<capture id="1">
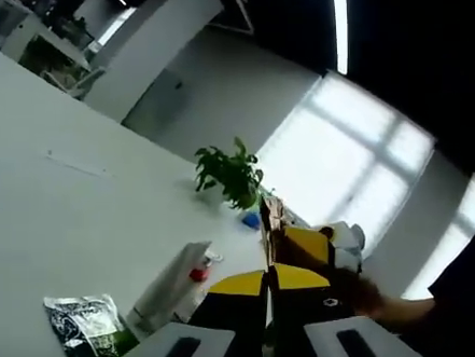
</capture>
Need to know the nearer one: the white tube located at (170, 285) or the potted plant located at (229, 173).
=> white tube
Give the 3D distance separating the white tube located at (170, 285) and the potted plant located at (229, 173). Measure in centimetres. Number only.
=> 85.4
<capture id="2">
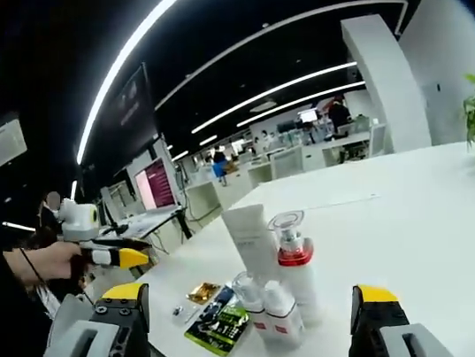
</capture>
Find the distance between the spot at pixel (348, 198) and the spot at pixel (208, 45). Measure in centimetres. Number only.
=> 290.9
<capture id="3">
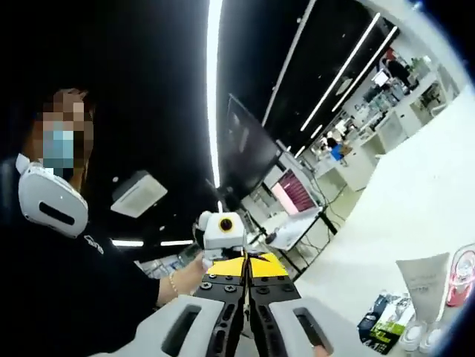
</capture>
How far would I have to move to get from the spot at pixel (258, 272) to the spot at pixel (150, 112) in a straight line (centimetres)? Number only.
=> 229.8
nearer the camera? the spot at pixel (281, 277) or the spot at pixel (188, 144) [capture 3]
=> spot at pixel (281, 277)
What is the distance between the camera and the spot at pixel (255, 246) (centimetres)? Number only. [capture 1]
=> 108.3
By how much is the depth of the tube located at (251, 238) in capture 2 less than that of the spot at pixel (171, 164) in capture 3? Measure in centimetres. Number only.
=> 260.4
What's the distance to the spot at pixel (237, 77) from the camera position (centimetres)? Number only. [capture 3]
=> 210.4
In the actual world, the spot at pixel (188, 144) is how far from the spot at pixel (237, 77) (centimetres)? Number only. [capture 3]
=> 150.0
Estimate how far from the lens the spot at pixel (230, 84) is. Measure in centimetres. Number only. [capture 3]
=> 217.6
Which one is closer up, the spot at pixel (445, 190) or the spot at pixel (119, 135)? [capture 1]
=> spot at pixel (119, 135)
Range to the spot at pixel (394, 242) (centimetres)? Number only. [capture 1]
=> 196.5
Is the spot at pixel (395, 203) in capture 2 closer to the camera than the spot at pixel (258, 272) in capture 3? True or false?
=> false
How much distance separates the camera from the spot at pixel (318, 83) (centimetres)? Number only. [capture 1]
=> 268.7
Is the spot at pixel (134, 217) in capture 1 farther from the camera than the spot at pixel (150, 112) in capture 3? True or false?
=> false
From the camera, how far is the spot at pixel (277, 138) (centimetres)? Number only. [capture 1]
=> 274.6
